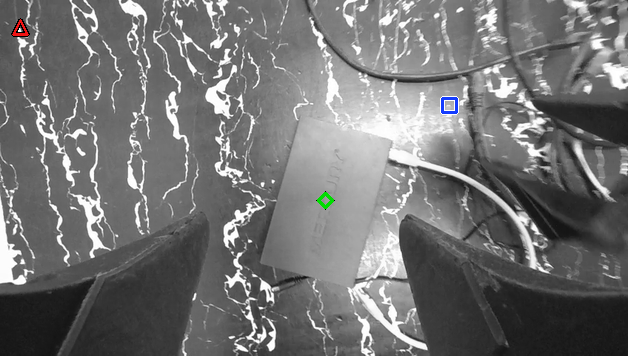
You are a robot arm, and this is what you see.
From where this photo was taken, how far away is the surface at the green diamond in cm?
32.7
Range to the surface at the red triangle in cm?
35.3
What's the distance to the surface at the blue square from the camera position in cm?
35.3
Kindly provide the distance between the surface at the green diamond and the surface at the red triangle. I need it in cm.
38.8
